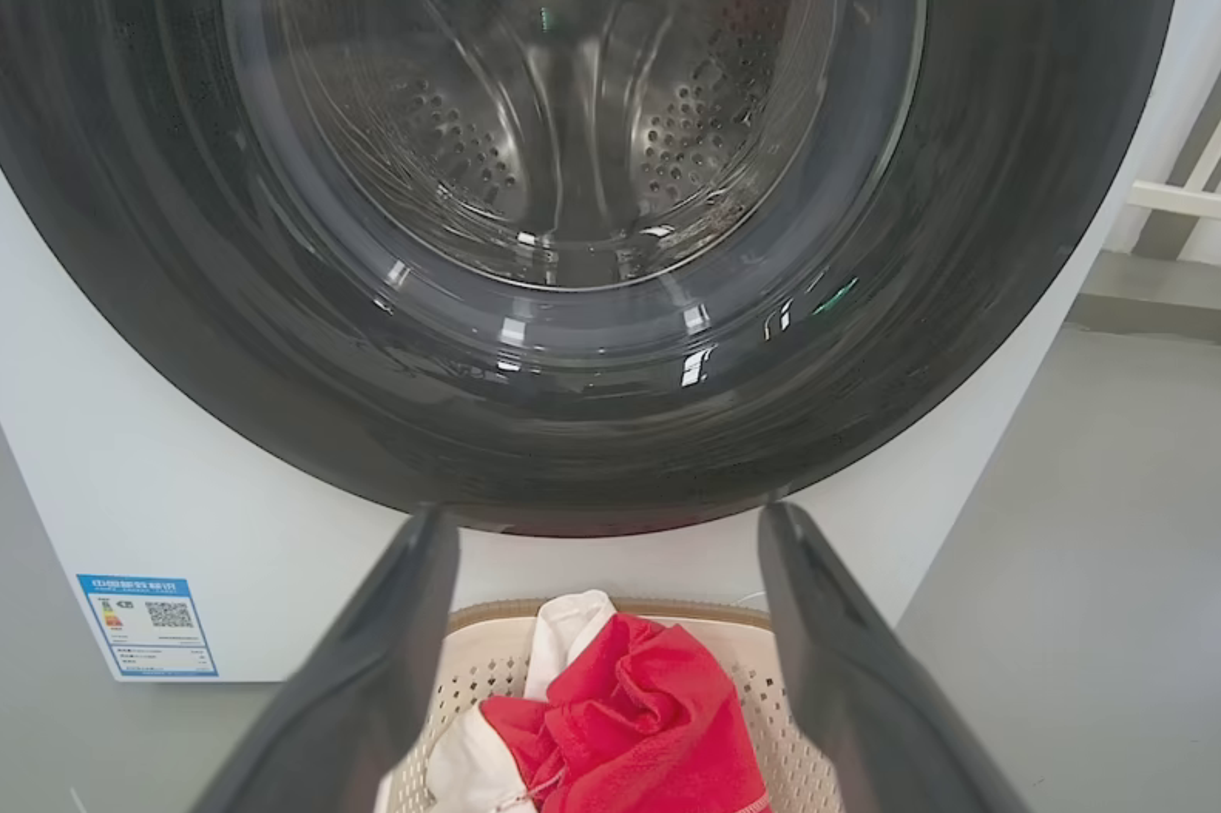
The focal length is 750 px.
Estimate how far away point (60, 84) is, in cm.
29.4
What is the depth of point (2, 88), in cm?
29.3
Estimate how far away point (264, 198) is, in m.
0.354
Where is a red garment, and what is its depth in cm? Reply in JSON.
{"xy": [636, 758], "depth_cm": 42.6}
